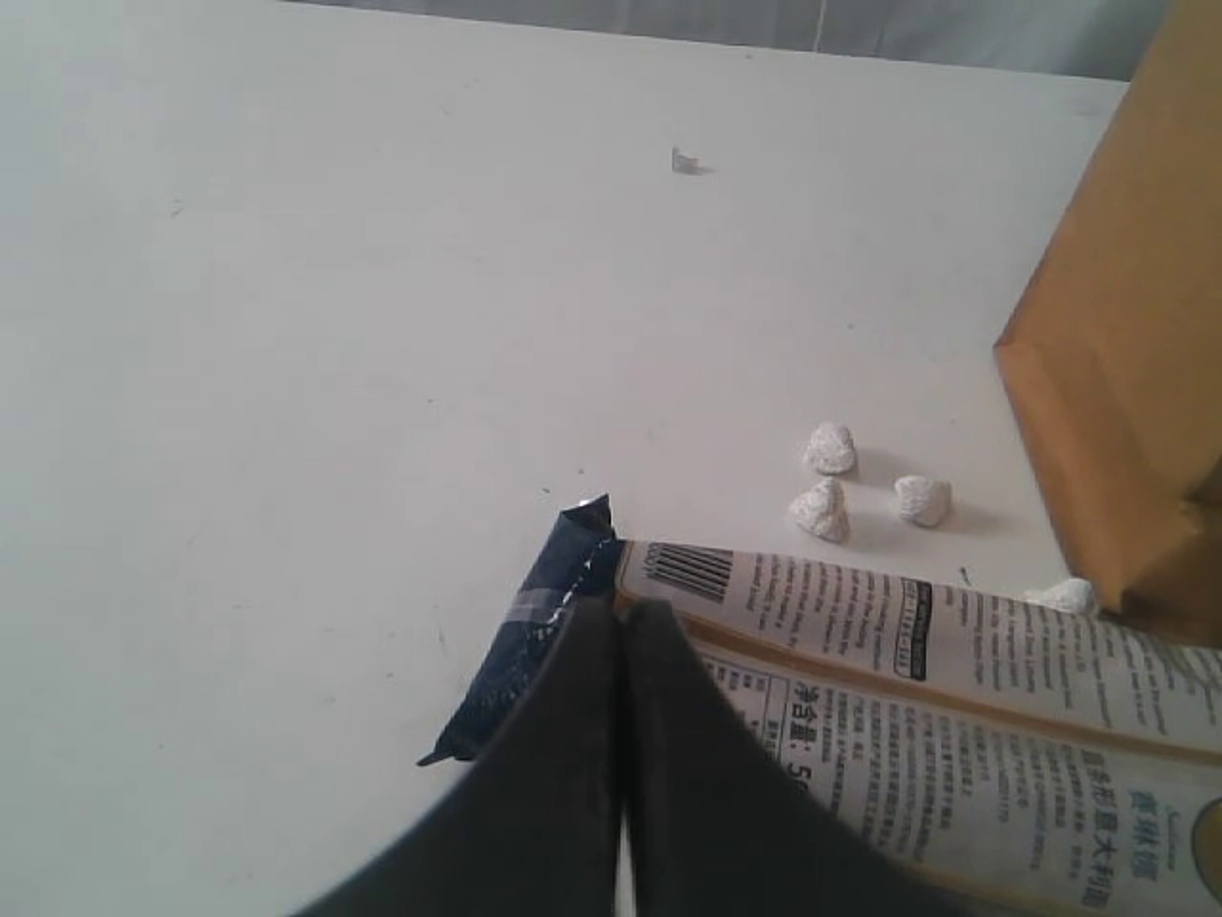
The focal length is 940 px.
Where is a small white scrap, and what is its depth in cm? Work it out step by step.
Position in the image: (923, 495)
Edge pixels: (923, 476), (923, 526)
Apparent span = 526 − 476 = 50 px
Physical span ≈ 1.7 cm
Distance from the camera = focal length × physical span ÷ apparent span = 940 × 1.7 ÷ 50 = 32.0 cm
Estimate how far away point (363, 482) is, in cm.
31.8
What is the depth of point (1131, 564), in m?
0.29
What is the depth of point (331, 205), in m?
0.46
